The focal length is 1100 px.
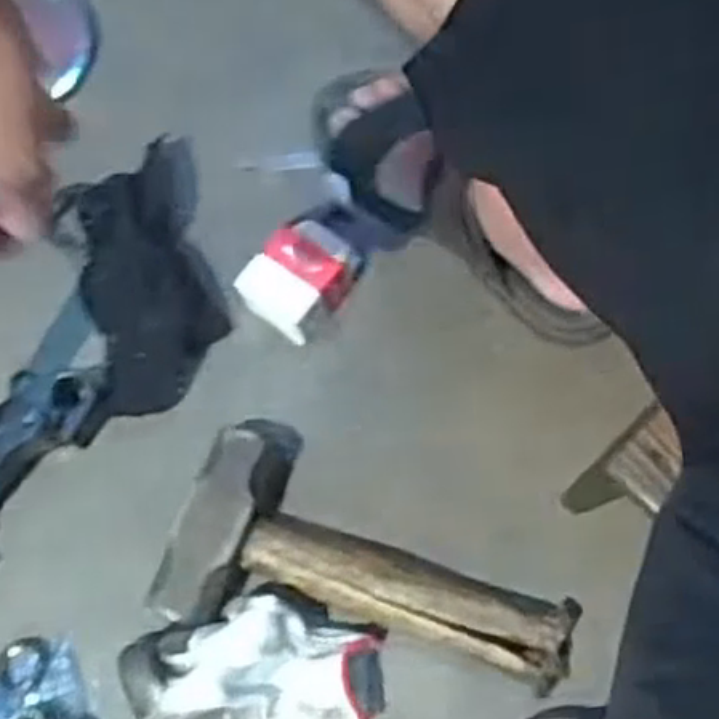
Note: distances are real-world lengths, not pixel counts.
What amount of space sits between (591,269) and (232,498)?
30.2 centimetres

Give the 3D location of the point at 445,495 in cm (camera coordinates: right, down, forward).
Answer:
(5.8, 9.2, 73.5)

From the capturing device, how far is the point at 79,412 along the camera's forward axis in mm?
762

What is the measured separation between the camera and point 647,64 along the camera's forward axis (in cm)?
45.1

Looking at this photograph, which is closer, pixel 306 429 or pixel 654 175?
pixel 654 175

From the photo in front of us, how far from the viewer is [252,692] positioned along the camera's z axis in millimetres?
654

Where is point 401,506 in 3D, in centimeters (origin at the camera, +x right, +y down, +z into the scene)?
(2.8, 9.9, 73.5)

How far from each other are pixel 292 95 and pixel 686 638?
23.56 inches

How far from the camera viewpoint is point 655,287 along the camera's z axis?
1.583 feet

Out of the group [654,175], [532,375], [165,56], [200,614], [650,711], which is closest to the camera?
[650,711]

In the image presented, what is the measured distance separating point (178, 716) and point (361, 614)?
0.410 feet

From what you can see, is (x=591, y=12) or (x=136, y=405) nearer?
(x=591, y=12)

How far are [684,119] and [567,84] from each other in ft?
0.171

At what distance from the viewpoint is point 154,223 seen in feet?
2.564

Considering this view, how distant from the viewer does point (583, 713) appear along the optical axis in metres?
0.663

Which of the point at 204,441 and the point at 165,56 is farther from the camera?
the point at 165,56

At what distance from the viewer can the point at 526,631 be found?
0.670m

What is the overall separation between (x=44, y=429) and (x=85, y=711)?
18.5 centimetres

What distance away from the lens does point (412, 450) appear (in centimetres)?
74.7

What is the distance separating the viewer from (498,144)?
47.4 cm

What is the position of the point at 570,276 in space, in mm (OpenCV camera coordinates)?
(96, -38, 490)

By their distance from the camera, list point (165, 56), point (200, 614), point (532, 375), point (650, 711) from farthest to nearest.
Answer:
point (165, 56) > point (532, 375) > point (200, 614) > point (650, 711)

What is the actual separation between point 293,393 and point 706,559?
14.37 inches
